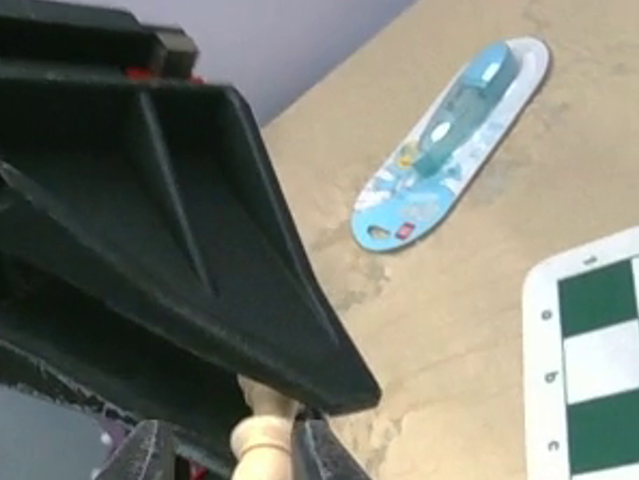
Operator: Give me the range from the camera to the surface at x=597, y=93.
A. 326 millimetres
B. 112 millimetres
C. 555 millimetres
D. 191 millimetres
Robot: C
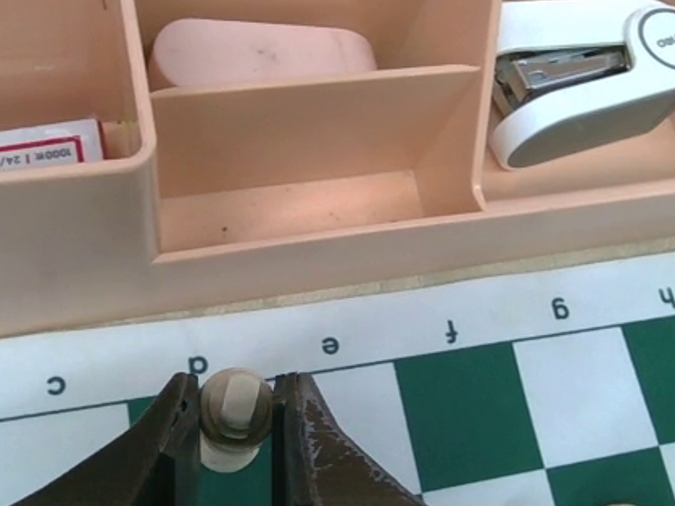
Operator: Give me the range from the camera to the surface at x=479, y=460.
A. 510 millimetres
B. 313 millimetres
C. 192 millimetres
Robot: C
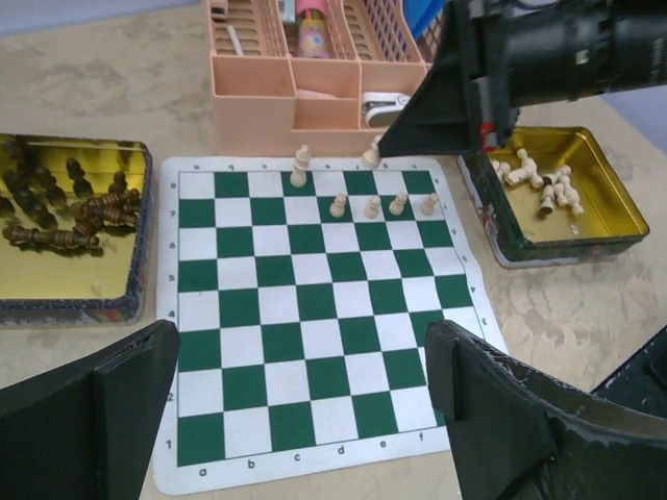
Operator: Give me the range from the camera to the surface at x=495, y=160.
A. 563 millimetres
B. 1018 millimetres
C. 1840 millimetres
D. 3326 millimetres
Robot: A
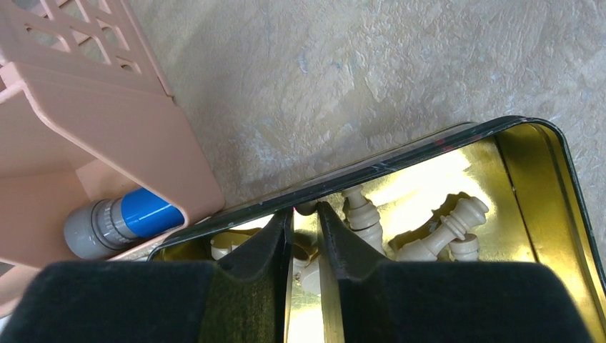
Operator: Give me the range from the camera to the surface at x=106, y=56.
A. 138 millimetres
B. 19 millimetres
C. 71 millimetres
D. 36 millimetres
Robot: A
